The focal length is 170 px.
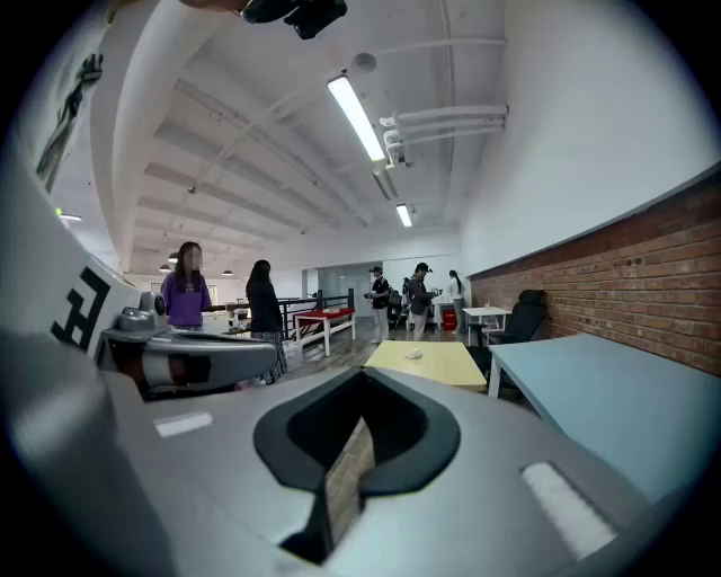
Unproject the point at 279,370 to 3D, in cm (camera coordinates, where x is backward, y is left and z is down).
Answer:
(-175.7, 98.5, 101.4)

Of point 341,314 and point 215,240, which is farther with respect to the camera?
point 215,240

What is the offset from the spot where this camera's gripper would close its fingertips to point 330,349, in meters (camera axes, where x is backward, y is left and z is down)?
(-3.200, 0.665, 1.291)

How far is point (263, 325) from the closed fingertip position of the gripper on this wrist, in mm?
2034

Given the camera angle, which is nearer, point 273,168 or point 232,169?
point 232,169

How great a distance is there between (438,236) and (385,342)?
4748 millimetres

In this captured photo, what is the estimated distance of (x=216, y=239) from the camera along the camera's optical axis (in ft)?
18.54

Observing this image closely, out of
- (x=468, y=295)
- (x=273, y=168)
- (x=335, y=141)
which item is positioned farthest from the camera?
(x=468, y=295)

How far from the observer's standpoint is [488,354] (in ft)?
4.59

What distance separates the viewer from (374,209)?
15.411ft

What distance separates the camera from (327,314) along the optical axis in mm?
3174

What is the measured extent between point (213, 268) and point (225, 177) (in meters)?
5.02

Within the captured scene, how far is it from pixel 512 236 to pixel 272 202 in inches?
218.50

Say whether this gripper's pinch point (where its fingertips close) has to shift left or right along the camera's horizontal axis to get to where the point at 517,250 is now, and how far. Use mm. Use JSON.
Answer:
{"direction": "right", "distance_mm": 1803}

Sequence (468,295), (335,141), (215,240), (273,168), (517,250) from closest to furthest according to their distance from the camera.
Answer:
(517,250)
(335,141)
(273,168)
(468,295)
(215,240)

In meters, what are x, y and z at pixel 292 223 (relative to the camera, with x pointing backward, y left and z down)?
(-5.719, 2.593, -2.217)

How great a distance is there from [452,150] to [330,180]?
246.6 cm

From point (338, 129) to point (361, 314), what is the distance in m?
5.45

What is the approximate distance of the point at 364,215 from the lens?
509.5 centimetres

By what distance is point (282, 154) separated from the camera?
2215mm

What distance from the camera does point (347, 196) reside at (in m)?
3.99

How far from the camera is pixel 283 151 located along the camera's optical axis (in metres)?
2.19

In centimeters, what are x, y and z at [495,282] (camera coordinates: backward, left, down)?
(-263.2, -239.5, -3.8)

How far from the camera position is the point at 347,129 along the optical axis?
1988 millimetres

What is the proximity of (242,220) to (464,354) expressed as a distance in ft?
23.12

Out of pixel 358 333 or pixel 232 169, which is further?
pixel 358 333

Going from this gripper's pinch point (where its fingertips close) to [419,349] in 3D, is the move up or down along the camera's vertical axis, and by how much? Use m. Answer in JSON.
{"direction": "down", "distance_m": 0.348}
